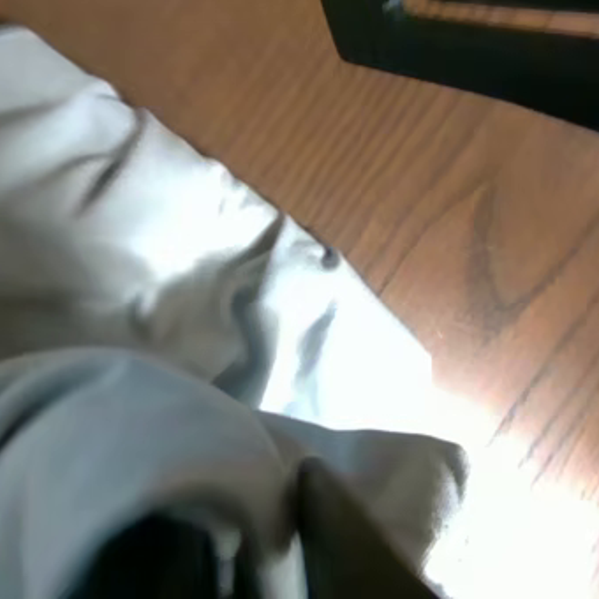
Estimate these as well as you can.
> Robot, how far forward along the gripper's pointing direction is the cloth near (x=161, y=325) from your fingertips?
~10.4 centimetres
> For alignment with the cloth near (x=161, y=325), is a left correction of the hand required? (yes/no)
yes
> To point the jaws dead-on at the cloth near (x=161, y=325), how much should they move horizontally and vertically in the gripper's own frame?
3.1 centimetres left, then 3.0 centimetres down
